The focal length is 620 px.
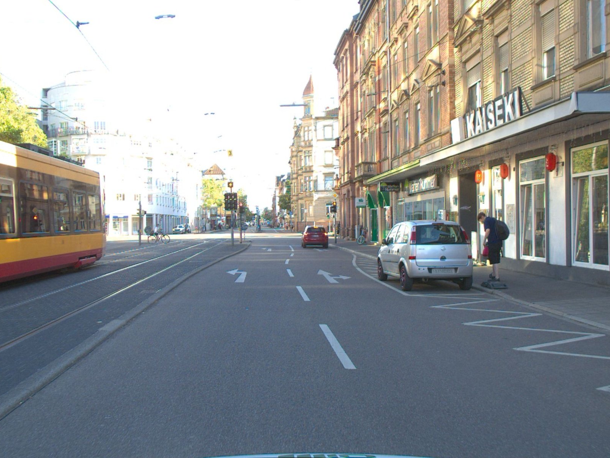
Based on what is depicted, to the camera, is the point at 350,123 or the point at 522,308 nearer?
the point at 522,308

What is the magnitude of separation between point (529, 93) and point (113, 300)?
13147 mm

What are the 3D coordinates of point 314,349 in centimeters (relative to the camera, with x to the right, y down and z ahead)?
(12, 142, 766)

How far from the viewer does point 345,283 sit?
52.5ft

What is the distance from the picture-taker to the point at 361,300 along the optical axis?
41.1 ft

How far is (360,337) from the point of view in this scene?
8.39m

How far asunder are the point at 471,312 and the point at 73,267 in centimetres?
1370

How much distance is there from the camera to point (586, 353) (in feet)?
25.1

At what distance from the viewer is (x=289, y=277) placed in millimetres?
17598

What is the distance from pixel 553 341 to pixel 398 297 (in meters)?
5.02

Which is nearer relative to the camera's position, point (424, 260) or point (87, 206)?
point (424, 260)

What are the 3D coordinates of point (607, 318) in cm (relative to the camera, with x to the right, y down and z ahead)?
(492, 139, 1009)

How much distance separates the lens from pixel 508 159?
63.8 ft

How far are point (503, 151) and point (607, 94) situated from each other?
7.20 meters

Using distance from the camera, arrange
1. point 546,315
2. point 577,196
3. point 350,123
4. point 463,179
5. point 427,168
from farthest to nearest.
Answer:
point 350,123
point 427,168
point 463,179
point 577,196
point 546,315

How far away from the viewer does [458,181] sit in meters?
24.3

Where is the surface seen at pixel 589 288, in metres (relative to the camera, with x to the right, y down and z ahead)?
(6.15, 1.23, 13.42)

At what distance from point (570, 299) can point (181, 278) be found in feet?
31.3

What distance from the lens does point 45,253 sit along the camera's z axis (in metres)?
16.0

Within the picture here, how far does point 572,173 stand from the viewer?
15.5 m

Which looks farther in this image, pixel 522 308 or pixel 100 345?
pixel 522 308

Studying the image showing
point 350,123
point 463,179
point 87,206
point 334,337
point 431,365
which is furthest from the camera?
point 350,123

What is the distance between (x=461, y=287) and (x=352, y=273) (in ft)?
15.7
